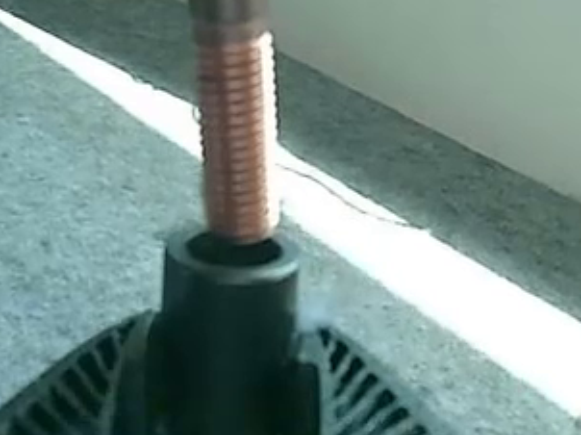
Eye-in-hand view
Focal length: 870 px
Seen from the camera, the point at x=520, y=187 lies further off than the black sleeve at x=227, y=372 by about 38.9 cm.
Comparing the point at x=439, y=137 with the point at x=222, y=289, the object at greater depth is the point at x=439, y=137.
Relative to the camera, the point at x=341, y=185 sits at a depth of 46.9 cm.
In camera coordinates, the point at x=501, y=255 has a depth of 43.9 cm.
